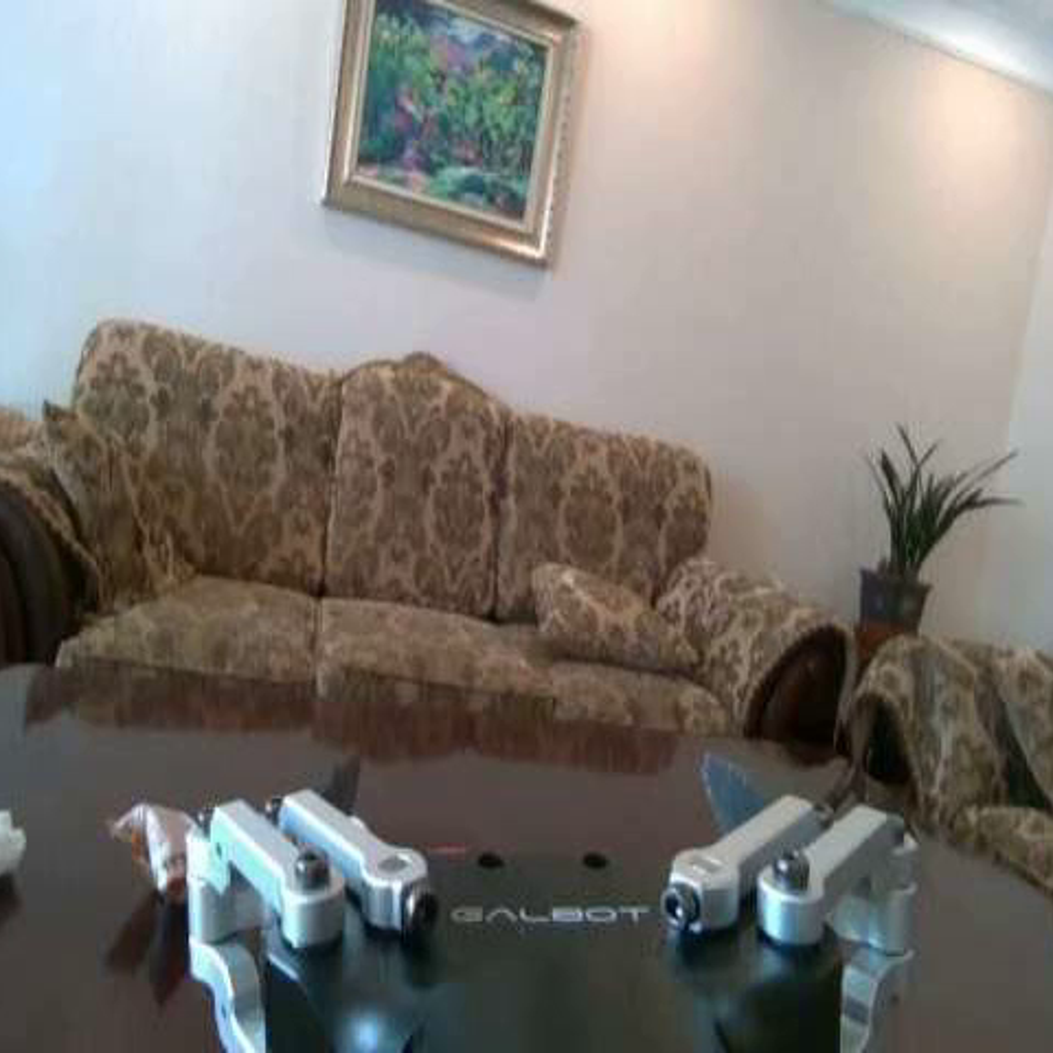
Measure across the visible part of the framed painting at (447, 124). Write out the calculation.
Physical size ≈ 78.8 cm
Endpoints: (335, 112), (568, 137)
Apparent size = √((568 - 335)² + (137 - 112)²) = 234 px
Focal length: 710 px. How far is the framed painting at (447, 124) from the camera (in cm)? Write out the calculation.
Distance from the camera = focal length × physical size / apparent size = 710 × 78.8 / 234 = 239.1 cm
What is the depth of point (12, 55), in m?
2.091
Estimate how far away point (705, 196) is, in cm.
263.8
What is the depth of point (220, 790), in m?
0.862
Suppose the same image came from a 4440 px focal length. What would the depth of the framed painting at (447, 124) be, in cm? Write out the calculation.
Distance from the camera = focal length × physical size / apparent size = 4440 × 78.8 / 234 = 1495.2 cm
